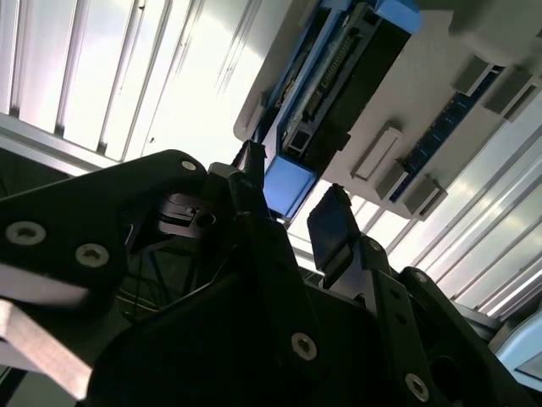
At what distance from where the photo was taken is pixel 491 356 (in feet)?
0.296

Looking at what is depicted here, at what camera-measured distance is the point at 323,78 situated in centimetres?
14.0

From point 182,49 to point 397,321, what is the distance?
0.269 metres

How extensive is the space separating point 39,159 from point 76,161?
0.115ft

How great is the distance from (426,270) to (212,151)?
28.3 cm

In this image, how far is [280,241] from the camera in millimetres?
89

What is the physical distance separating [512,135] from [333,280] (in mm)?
292

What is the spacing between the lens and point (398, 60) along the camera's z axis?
0.269m

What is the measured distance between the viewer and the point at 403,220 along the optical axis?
1.181 feet

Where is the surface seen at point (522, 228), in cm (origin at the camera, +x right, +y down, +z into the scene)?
(27.8, 2.9, 36.4)

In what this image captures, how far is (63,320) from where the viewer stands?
6.1cm

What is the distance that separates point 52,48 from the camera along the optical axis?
27.6cm

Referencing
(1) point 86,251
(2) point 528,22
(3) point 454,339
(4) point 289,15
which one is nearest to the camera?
(1) point 86,251

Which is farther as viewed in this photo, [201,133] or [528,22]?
[201,133]

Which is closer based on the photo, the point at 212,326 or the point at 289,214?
the point at 212,326

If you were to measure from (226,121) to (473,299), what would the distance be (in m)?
0.374

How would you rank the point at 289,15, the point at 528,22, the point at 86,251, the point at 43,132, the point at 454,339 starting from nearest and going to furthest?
the point at 86,251, the point at 454,339, the point at 528,22, the point at 289,15, the point at 43,132

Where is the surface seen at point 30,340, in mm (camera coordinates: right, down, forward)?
(-44, 25, 61)

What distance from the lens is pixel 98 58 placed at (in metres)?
0.280

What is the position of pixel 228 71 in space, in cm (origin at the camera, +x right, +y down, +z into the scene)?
(-3.5, -11.0, 28.4)

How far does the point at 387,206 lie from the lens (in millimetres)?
341

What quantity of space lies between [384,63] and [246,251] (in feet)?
0.321

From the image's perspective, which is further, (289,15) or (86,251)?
(289,15)
